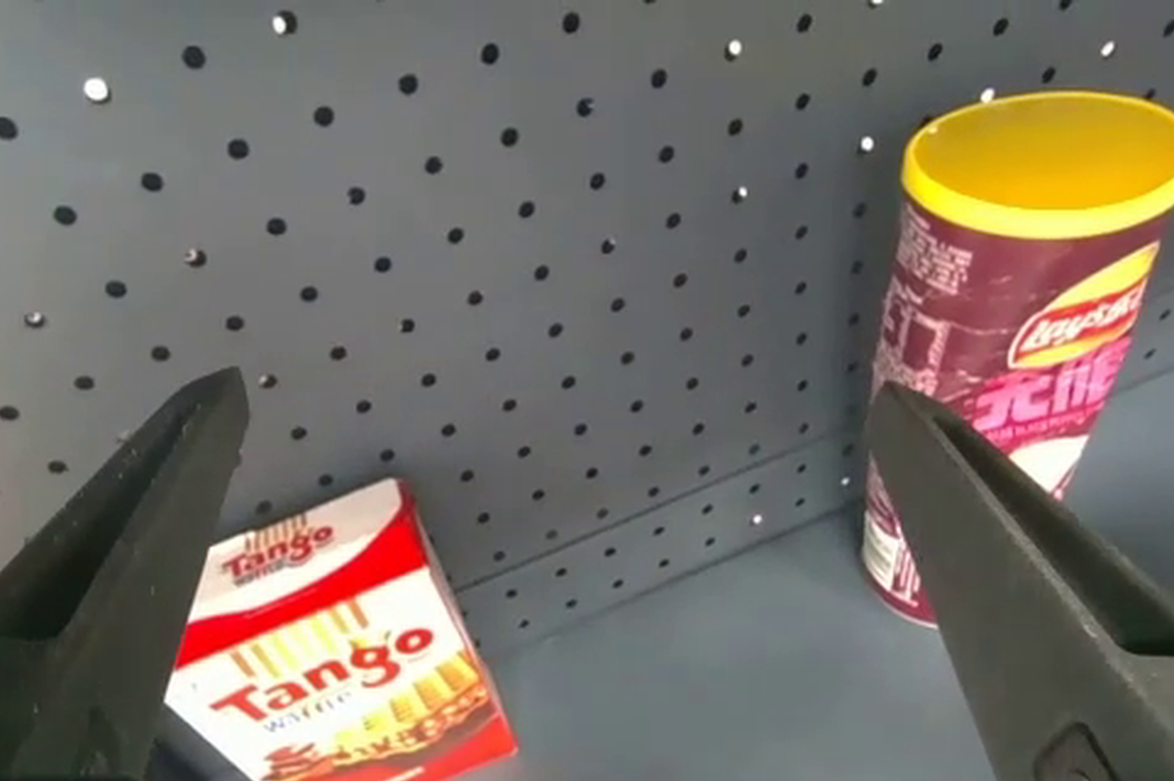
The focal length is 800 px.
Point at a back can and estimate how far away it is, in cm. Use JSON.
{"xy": [1033, 318], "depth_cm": 23.9}
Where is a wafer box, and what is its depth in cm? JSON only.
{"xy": [333, 672], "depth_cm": 28.2}
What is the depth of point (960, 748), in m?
0.316
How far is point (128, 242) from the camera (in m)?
0.230
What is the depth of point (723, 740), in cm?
34.2
